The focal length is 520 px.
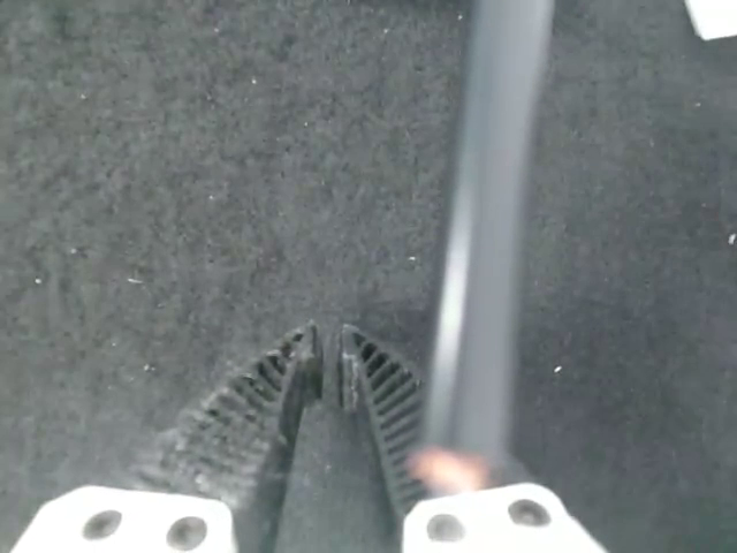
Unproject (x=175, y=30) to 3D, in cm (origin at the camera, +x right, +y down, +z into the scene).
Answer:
(-5.0, -6.4, 14.1)

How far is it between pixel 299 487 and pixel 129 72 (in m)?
0.117

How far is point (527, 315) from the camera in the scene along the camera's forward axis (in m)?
0.133

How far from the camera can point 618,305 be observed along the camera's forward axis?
0.436 ft

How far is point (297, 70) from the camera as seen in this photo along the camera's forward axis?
0.139 m

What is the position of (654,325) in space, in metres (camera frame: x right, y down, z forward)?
(0.074, 0.014, 0.132)

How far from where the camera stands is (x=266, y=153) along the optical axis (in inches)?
5.41

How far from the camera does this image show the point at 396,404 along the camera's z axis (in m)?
0.117

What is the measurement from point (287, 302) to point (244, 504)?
5.4cm

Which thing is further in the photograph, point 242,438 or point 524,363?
point 524,363

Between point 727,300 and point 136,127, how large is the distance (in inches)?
6.24

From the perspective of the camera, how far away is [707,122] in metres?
0.138

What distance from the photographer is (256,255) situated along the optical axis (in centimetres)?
13.5

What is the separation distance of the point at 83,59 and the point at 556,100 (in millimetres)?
126

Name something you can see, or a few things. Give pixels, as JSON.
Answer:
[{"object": "black cable", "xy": [485, 229]}]

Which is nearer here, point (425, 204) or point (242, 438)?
point (242, 438)

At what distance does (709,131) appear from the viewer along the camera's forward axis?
0.453 ft

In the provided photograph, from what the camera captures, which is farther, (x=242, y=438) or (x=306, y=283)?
(x=306, y=283)
